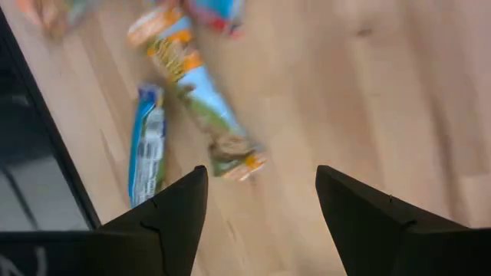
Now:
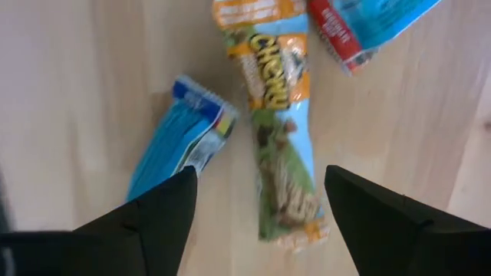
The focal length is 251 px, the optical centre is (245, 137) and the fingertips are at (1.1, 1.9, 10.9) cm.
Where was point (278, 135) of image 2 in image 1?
[184, 95]
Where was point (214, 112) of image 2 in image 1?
[152, 96]
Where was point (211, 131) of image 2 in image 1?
[155, 107]
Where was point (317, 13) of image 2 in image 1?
[193, 12]
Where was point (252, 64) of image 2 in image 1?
[157, 59]
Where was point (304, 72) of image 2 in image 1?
[193, 50]
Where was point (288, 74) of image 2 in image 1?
[178, 55]
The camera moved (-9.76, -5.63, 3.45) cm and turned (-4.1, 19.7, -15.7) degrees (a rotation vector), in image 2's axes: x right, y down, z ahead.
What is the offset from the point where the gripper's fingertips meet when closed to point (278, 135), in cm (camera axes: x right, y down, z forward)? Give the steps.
In image 1: (184, 95)
Lens distortion: small
Corrected for the turn = (184, 95) rotated by (4.1, -19.7, 15.7) degrees = (99, 38)
Shift in x = 99 − 278 = -179 px
Pixels from centre = 99 − 245 = -146 px
Depth = (focal length × move right − pixels from centre × move ahead) ÷ shift = (251 × (-9.76) − (-146) × 3.45) ÷ (-179) = (-2449.76 − (-503.7)) ÷ (-179) = -1946.06 ÷ (-179) = 10.9 cm
Right of the camera = (x − centre x) × depth ÷ focal length = (278 − 245) × 10.9 ÷ 251 = 1.4 cm
Down from the camera = (y − centre y) × depth ÷ focal length = (135 − 137) × 10.9 ÷ 251 = -0.1 cm
Offset = (right, down, depth) − fingertips = (1.4, -0.1, 10.9) − (1.1, 1.9, 10.9) = (0.3, -2.0, 0.0) cm
Is that point where the fingertips would close? no
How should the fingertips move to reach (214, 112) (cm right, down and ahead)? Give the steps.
In image 1: (152, 96)
Lens distortion: small
Corrected for the turn = (152, 96) rotated by (4.1, -19.7, 15.7) degrees = (55, 23)
Shift in x = 55 − 214 = -159 px
Pixels from centre = 55 − 245 = -190 px
Depth = (focal length × move right − pixels from centre × move ahead) ÷ shift = (251 × (-9.76) − (-190) × 3.45) ÷ (-159) = (-2449.76 − (-655.5)) ÷ (-159) = -1794.26 ÷ (-159) = 11.3 cm
Right of the camera = (x − centre x) × depth ÷ focal length = (214 − 245) × 11.3 ÷ 251 = -1.4 cm
Down from the camera = (y − centre y) × depth ÷ focal length = (112 − 137) × 11.3 ÷ 251 = -1.1 cm
Offset = (right, down, depth) − fingertips = (-1.4, -1.1, 11.3) − (1.1, 1.9, 10.9) = (-2.5, -3.0, 0.4) cm
Is that point where the fingertips would close? no
